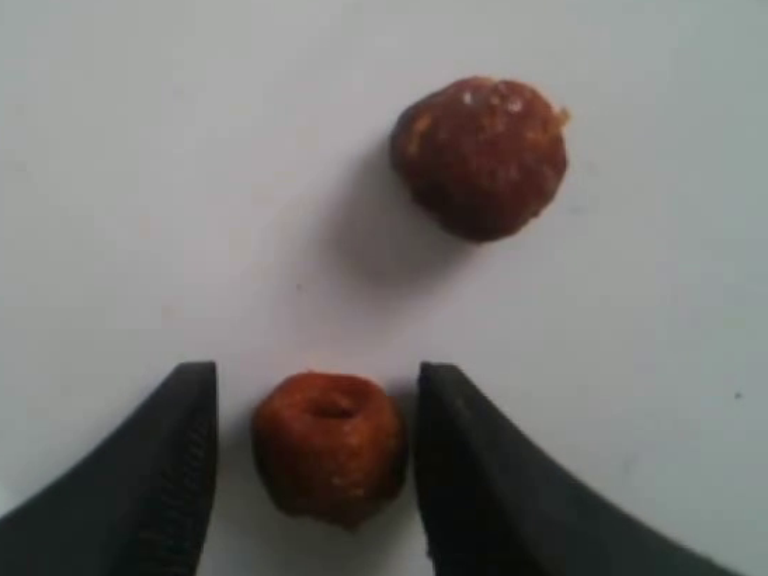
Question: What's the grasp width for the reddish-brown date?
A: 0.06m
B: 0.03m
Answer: B

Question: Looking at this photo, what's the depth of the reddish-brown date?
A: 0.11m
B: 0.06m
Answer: A

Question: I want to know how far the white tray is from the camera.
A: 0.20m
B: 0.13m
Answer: B

